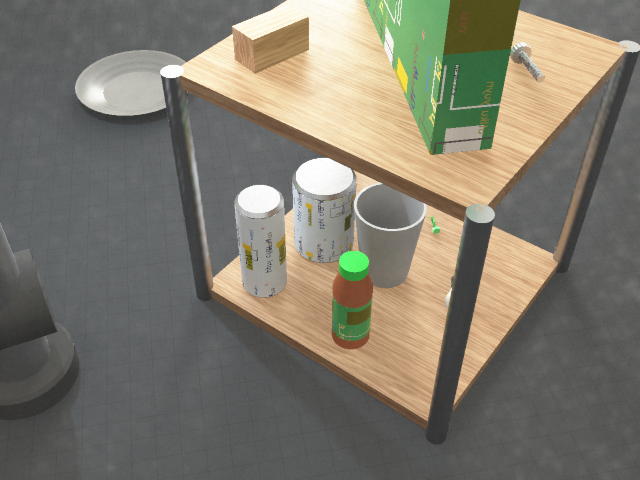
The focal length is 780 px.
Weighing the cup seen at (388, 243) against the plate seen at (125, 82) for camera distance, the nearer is the cup.
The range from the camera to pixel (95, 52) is 132.1 cm.
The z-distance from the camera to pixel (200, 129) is 116.8 cm.
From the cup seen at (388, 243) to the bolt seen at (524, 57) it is 24.9 cm.
